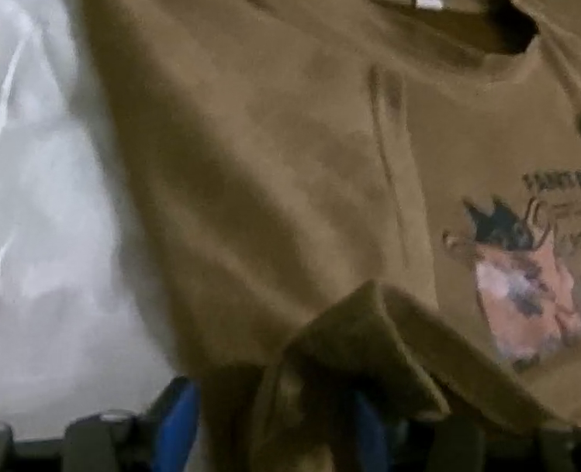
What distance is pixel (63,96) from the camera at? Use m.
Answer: about 0.239 m
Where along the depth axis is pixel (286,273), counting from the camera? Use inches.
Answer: about 8.4 in
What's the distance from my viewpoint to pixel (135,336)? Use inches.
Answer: about 7.7 in
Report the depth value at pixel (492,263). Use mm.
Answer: about 287 mm
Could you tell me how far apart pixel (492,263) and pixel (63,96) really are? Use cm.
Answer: about 22.6 cm
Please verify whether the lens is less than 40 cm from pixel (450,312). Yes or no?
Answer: yes
